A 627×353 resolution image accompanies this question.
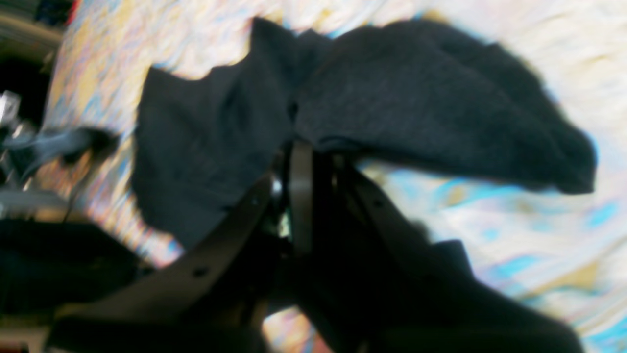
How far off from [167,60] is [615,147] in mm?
428

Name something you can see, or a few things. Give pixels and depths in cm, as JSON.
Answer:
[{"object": "table", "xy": [539, 196], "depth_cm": 12.7}]

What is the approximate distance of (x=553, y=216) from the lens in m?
0.123

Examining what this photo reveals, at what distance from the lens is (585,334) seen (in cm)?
11.3

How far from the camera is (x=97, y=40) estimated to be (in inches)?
20.84

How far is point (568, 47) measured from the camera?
0.130m

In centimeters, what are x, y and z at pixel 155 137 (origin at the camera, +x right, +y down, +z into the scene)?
(-16.4, -4.1, 27.8)

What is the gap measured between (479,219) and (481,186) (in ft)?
0.057

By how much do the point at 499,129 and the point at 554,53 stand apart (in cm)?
6.6

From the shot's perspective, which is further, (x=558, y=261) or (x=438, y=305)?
(x=558, y=261)

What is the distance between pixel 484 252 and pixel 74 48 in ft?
2.855

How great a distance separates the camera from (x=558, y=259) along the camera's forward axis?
0.395 feet

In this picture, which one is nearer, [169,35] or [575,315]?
[575,315]

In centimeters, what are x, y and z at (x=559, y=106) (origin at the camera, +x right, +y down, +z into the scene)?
(12.0, -3.4, 13.0)

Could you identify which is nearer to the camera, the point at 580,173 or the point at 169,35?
the point at 580,173

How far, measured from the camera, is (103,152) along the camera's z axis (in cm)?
42.6

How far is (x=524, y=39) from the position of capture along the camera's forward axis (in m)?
0.140

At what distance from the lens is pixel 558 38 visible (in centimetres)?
13.3
